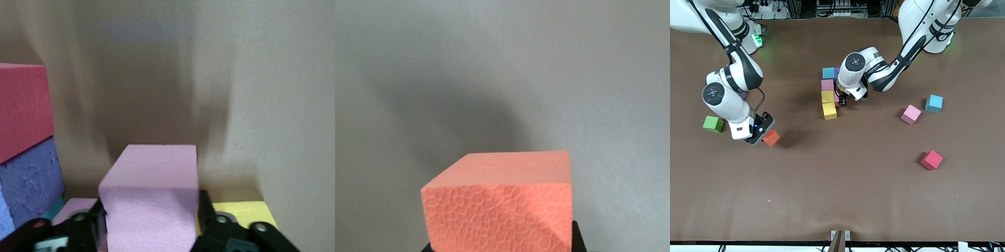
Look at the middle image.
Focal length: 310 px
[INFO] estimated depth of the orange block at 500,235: 11.8 centimeters.
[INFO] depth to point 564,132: 26.0 centimeters.
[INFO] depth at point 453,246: 12.3 centimeters.
